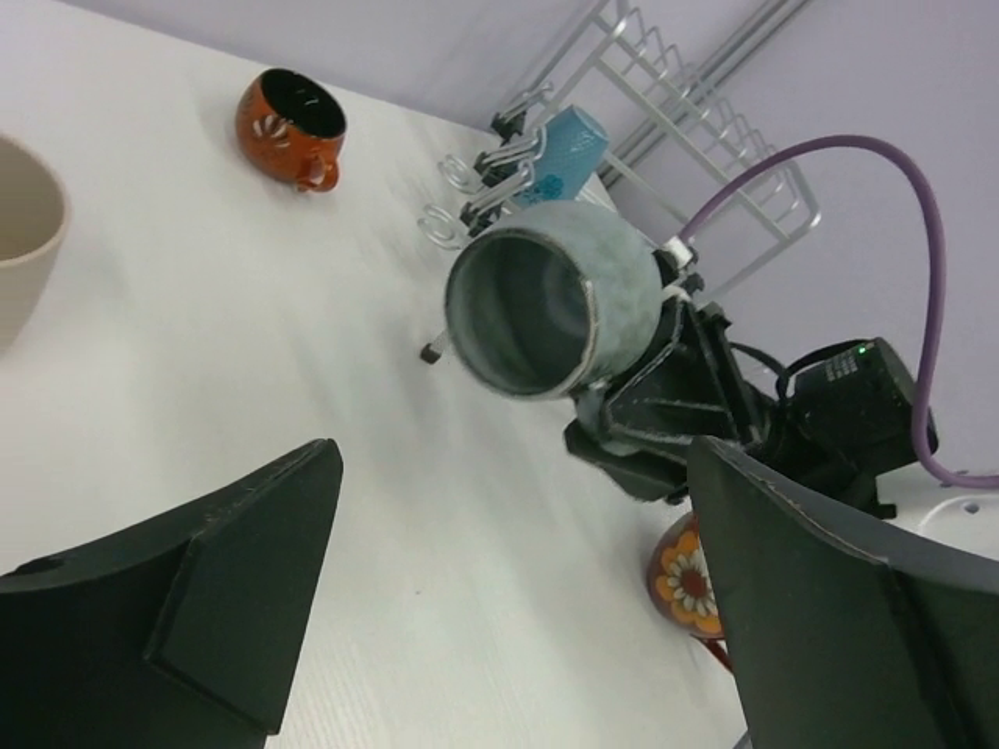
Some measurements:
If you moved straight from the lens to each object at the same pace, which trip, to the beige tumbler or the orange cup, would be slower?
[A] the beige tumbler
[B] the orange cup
B

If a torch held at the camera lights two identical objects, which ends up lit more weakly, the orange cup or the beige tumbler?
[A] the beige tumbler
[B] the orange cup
B

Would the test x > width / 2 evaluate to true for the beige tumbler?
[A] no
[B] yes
A

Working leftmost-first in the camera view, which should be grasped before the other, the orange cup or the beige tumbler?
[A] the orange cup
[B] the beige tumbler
B

